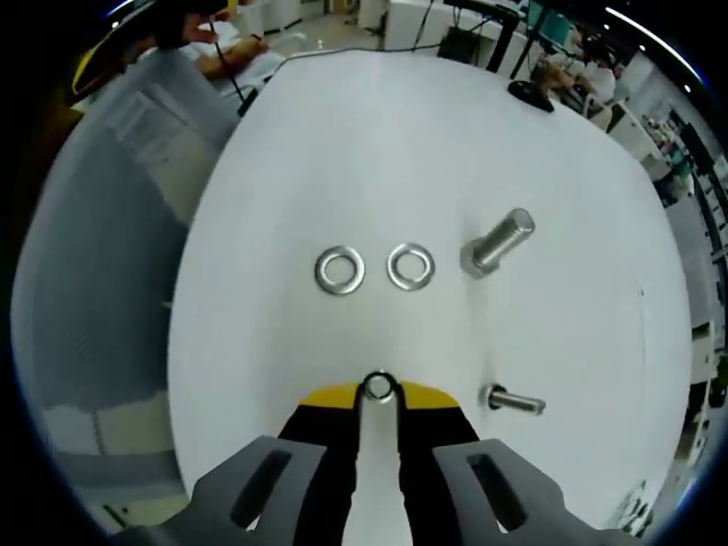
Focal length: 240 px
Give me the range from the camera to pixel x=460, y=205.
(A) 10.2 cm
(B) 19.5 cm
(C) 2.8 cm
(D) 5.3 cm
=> (B)
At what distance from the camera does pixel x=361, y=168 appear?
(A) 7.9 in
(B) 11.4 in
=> (A)
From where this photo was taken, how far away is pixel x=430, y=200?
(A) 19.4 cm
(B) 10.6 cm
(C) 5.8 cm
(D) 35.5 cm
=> (A)
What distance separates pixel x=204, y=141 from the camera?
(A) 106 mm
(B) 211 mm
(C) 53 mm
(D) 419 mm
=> (B)
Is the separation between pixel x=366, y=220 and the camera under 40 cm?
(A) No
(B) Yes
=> (B)
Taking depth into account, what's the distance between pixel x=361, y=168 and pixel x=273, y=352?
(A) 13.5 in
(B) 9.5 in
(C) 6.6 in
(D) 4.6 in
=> (C)
